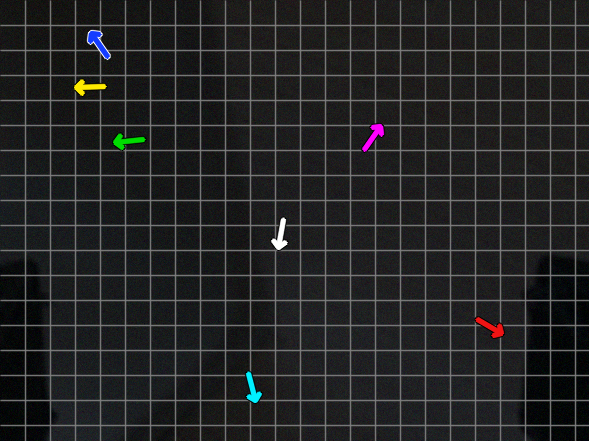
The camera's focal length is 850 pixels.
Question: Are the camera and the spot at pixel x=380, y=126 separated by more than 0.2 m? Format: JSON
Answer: {"answer": true}

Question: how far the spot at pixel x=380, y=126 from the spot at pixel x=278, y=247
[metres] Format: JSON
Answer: {"answer_m": 0.058}

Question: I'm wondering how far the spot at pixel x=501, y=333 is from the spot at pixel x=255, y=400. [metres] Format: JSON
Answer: {"answer_m": 0.066}

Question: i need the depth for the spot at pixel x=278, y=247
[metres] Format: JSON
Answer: {"answer_m": 0.250}

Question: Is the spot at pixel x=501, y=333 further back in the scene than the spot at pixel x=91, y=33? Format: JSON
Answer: {"answer": true}

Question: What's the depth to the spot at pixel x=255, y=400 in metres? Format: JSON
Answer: {"answer_m": 0.218}

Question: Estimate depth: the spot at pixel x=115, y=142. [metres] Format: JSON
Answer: {"answer_m": 0.201}

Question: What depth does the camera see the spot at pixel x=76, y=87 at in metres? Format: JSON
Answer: {"answer_m": 0.199}

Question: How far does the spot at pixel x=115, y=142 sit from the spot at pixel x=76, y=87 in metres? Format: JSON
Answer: {"answer_m": 0.016}

